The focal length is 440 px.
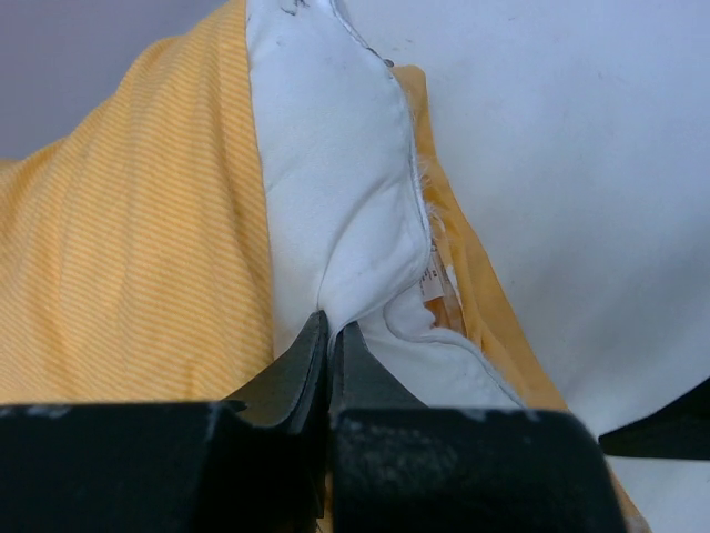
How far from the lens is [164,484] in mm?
30

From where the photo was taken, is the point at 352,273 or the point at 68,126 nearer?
the point at 352,273

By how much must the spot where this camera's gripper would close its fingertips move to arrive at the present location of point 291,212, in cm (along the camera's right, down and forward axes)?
(-1.8, -3.9, 1.3)

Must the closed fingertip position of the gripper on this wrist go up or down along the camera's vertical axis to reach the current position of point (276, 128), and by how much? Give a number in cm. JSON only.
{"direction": "up", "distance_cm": 7.3}

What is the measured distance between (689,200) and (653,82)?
11.7 centimetres

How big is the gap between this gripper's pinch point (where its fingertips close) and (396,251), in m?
0.032

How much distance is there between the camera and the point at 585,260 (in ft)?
1.316

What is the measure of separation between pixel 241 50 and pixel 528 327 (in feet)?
1.102

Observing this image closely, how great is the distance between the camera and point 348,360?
9.9cm

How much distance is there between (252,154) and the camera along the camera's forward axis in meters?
0.173

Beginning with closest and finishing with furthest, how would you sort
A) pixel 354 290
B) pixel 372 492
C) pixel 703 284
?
pixel 372 492, pixel 354 290, pixel 703 284

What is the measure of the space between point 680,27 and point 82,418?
0.560 metres

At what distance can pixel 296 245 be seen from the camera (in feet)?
0.523

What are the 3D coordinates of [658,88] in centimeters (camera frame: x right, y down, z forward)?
(29.0, -17.4, 40.9)

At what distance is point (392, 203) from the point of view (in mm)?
160

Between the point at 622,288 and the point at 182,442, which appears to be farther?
the point at 622,288

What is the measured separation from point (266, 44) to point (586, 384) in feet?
1.246

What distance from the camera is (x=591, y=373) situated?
39.1cm

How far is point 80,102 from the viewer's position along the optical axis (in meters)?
0.436

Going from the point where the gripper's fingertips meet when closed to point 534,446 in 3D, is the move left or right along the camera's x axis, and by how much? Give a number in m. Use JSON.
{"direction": "right", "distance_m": 0.018}

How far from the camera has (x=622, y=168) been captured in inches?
15.95

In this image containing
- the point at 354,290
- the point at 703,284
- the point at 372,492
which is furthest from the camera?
the point at 703,284

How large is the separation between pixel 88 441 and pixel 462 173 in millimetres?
426

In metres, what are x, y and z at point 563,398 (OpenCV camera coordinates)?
(0.190, 0.114, 0.391)

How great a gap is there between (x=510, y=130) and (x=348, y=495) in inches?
17.63

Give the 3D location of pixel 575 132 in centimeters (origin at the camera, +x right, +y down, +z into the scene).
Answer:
(21.3, -13.3, 41.4)
